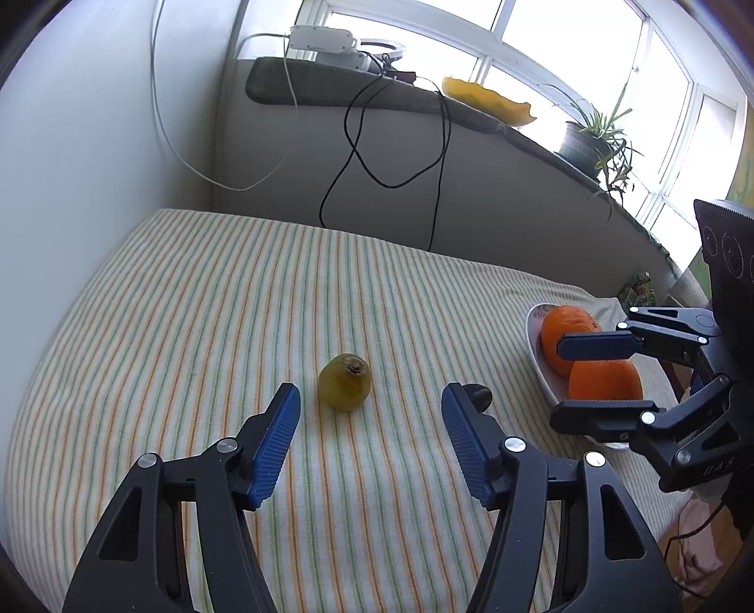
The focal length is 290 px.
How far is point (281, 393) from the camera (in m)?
0.105
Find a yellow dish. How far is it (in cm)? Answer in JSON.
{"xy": [490, 102], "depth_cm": 38.5}
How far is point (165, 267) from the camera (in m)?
0.200
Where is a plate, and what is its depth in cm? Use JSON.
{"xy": [535, 330], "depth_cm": 24.3}
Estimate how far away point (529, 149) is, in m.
0.415
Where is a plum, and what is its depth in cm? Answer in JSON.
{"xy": [479, 394], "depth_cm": 17.9}
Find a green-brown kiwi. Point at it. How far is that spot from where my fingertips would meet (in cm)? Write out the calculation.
Where the fingertips would meet: at (370, 388), depth ~ 13.1 cm
Green-brown kiwi: at (344, 382), depth ~ 15.7 cm
Forward = object depth - fingertip depth = 15.7 - 13.1 = 2.6 cm
Right of the fingertips ~ -1.5 cm
Down from the fingertips ~ 0.4 cm
Distance = sqrt(forward**2 + right**2 + down**2) = sqrt(2.6**2 + (-1.5)**2 + 0.4**2) = 3.0 cm
